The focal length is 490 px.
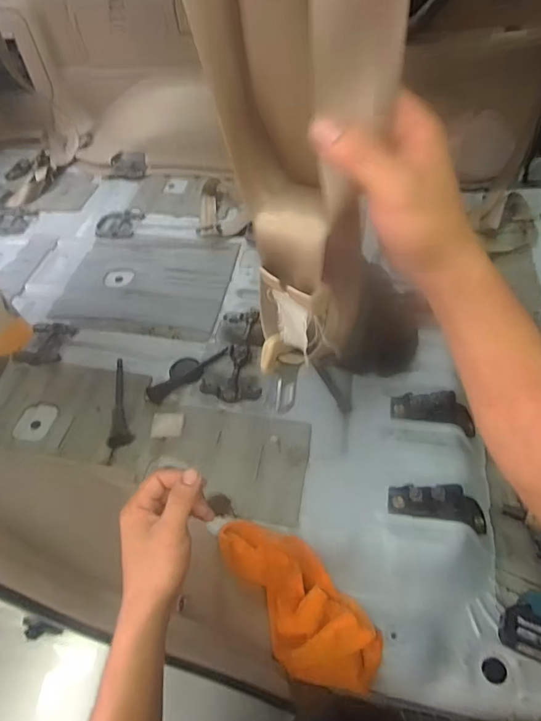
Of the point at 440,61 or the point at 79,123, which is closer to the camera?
the point at 440,61

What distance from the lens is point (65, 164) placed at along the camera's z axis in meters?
1.623

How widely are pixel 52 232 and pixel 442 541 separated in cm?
126.9

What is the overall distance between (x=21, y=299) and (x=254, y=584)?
0.885 m

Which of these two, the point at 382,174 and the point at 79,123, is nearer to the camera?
the point at 382,174

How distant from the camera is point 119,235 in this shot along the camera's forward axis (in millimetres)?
1340

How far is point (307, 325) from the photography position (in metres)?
0.351

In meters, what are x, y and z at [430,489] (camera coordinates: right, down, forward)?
(0.260, 0.210, 0.795)

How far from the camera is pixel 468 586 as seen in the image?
83.0 cm

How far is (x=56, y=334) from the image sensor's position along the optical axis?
111.3cm

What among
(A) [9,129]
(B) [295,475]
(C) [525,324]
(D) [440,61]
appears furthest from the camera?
(A) [9,129]

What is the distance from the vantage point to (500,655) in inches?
31.05

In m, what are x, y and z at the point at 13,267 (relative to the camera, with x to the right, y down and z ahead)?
(-0.680, -0.246, 1.294)

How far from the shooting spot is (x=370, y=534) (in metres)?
0.826

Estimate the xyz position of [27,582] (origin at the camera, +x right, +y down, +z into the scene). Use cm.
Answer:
(-23.0, 20.9, 46.1)

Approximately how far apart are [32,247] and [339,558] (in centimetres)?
113.6

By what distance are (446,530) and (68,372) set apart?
2.631 feet

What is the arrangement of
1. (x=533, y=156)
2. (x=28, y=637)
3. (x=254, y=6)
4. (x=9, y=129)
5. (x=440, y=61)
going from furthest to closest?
(x=9, y=129) → (x=533, y=156) → (x=440, y=61) → (x=28, y=637) → (x=254, y=6)

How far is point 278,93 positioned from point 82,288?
1067 mm

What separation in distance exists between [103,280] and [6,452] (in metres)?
0.506

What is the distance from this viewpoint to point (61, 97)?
5.249 ft

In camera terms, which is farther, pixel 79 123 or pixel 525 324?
pixel 79 123

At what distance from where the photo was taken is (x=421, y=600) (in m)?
0.813
